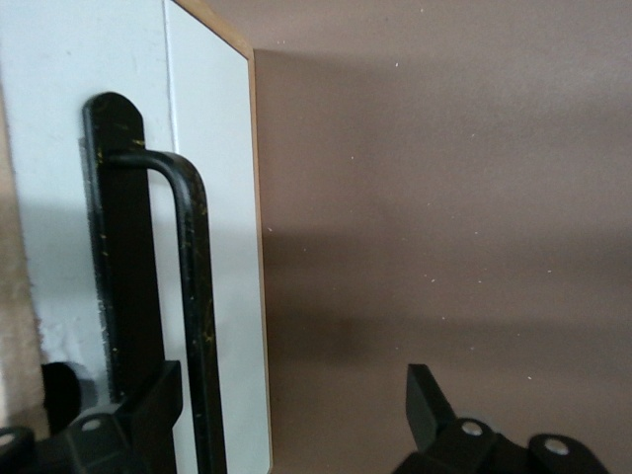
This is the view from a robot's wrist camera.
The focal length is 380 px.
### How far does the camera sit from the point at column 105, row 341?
Close to 14.0 centimeters.

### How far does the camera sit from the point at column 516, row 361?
Close to 28.0 centimeters.

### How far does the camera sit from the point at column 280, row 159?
Close to 29.3 centimeters.

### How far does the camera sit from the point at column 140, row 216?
Close to 15.2 centimeters.

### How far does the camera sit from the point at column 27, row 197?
Close to 11.1 centimeters.

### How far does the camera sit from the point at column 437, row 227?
Close to 27.7 centimeters.

